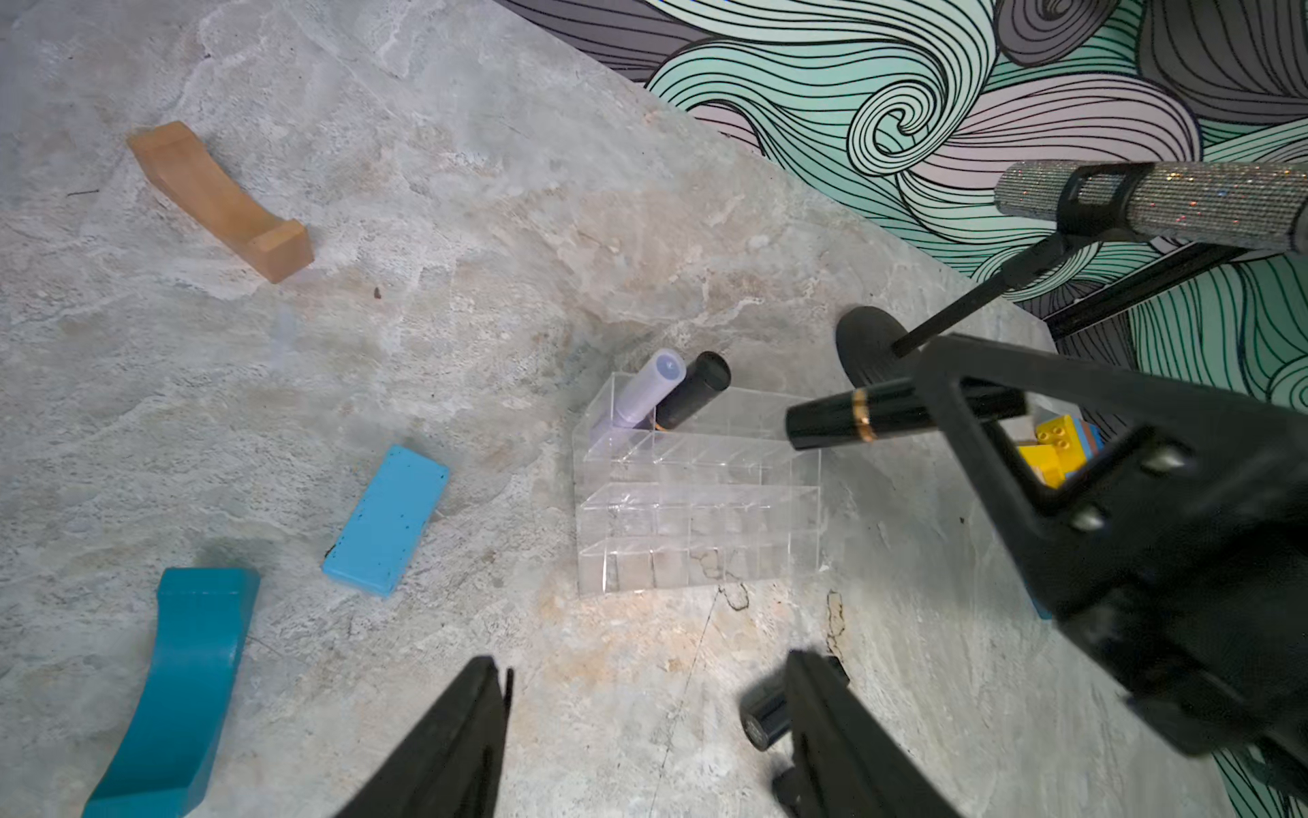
Project the centers of the light blue block at (x=370, y=555) and the microphone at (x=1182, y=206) onto the image's horizontal axis. Which end of the resulting interval, right or left, comes from the light blue block at (x=370, y=555)?
left
Suppose a toss meant for the light blue block at (x=370, y=555) hit the microphone instead. Did it go wide to the right or left of the target, as seen by the camera?
right
If your eyes travel down the frame, which of the light blue block at (x=370, y=555) or the microphone is the final one they meet?
the light blue block
